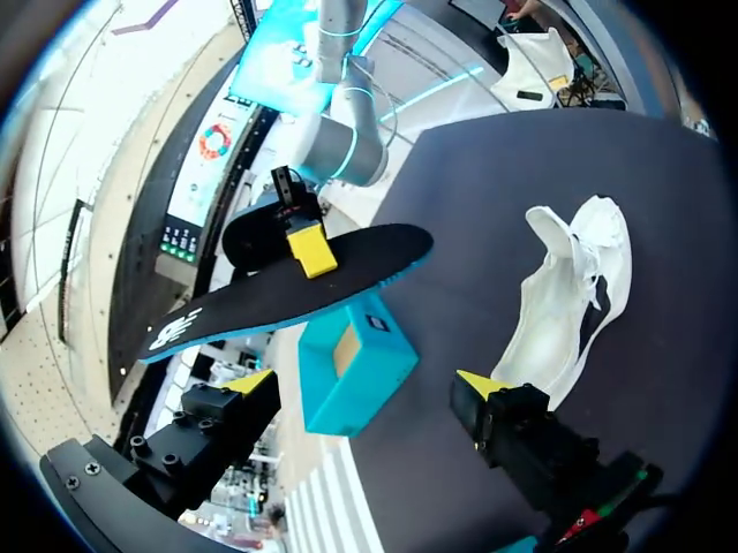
Please tell me the depth of the surface at [397, 80] as seen from the camera.

approximately 10.2 ft

Distance of the surface at [231, 153] from the lens?

approximately 17.3 ft

Need depth of the surface at [424, 92] from the camera.

approximately 10.2 ft

